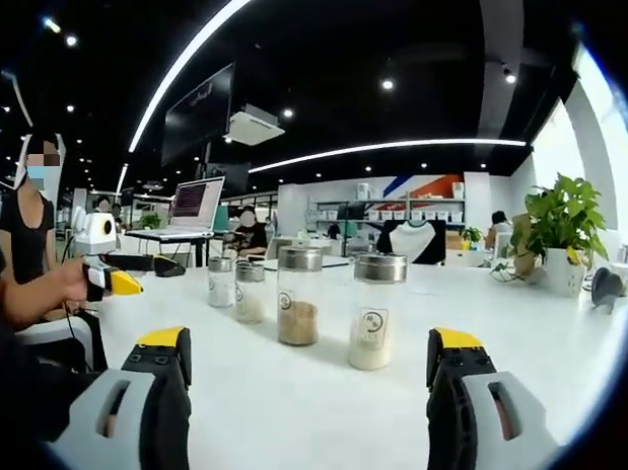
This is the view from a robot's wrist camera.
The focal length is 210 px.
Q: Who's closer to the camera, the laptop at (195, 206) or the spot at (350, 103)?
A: laptop at (195, 206)
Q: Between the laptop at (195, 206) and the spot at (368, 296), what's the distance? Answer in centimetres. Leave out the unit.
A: 87.5
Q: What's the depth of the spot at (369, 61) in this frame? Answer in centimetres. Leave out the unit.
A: 190.6
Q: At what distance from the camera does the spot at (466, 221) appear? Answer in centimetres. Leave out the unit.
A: 384.3
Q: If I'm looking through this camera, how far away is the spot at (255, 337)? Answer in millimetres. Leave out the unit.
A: 249
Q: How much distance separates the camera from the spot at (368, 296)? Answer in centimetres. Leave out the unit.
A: 18.6
